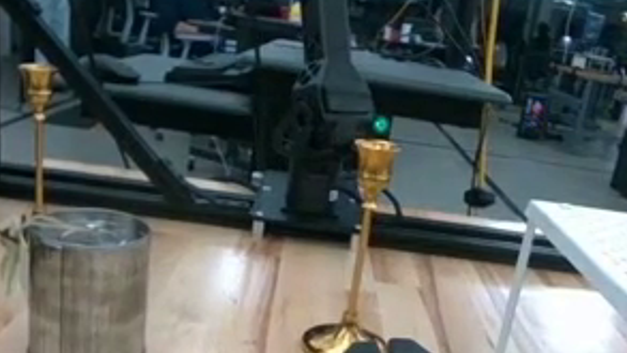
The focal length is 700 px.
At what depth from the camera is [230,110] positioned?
1171 mm

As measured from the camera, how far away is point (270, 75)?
3.478 ft

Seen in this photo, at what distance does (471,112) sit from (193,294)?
0.740 m

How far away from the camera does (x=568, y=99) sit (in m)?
4.711

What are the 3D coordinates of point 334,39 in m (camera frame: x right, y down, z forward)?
(0.022, -0.138, 0.733)

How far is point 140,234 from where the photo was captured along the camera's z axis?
17.68 inches

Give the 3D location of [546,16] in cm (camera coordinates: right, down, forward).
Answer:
(156.3, -106.0, 477.2)

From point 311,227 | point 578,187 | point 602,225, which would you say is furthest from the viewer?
point 578,187

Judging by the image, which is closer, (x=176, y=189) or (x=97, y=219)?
(x=97, y=219)

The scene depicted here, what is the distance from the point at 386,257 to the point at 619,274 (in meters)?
0.397

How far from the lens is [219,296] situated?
584mm

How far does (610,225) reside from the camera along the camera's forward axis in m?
0.448

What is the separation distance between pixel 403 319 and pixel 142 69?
925mm

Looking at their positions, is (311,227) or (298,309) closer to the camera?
(298,309)

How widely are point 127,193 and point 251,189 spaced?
0.162 meters

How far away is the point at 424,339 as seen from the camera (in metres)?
0.557

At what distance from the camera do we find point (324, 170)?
762mm

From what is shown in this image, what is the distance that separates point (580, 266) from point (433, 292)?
0.288m

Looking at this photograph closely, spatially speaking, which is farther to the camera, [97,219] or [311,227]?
[311,227]

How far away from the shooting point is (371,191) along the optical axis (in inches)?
19.08

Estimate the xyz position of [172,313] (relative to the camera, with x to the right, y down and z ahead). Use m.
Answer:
(-0.111, 0.108, 0.541)

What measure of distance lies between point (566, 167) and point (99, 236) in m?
4.561

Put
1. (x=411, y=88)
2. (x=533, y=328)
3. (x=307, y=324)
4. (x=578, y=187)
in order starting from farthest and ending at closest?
(x=578, y=187)
(x=411, y=88)
(x=533, y=328)
(x=307, y=324)
